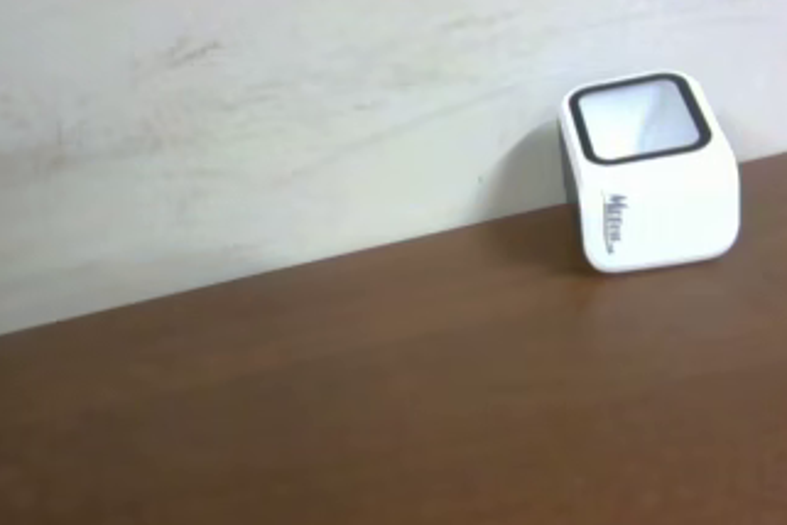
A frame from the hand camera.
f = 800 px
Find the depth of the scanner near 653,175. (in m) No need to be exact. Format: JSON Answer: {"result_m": 0.47}
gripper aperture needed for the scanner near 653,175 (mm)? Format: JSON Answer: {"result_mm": 93}
